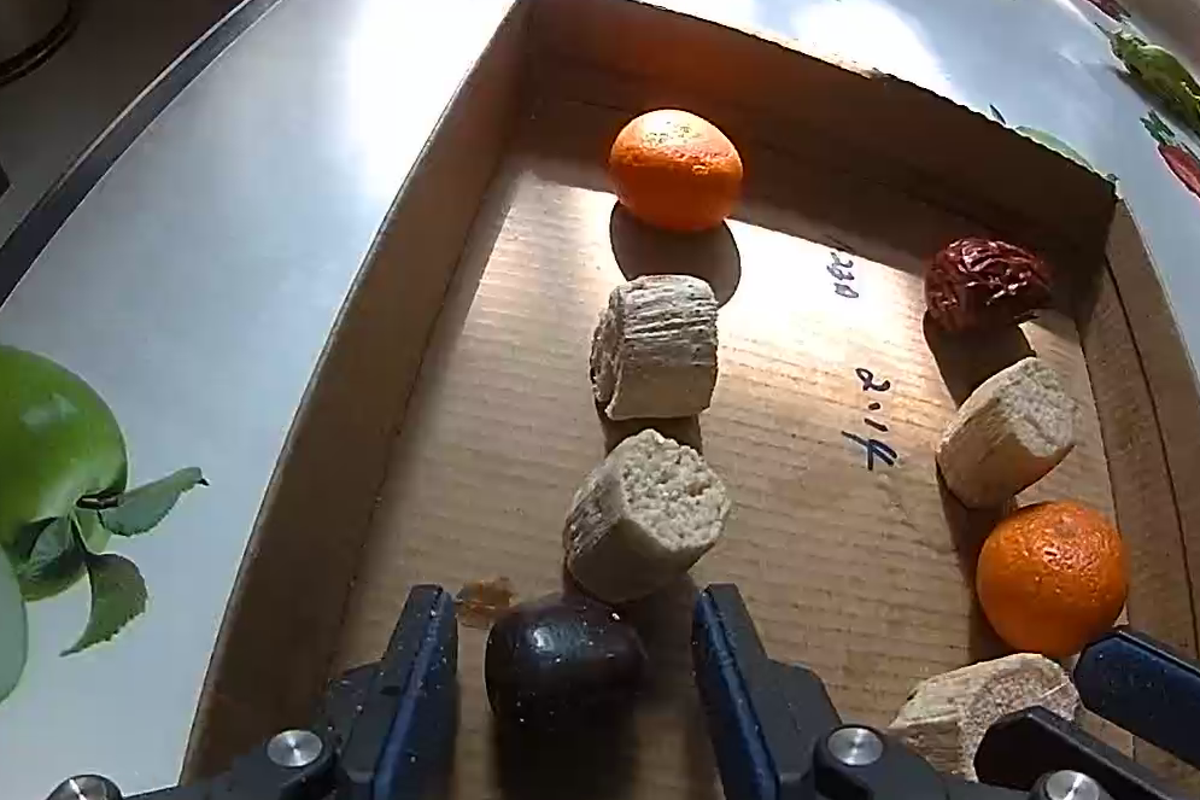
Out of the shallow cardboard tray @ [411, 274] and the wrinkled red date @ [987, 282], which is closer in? shallow cardboard tray
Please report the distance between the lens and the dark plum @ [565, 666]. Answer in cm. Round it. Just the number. 11
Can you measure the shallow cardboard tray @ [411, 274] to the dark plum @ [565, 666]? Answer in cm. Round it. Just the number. 8
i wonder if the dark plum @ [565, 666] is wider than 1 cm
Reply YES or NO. YES
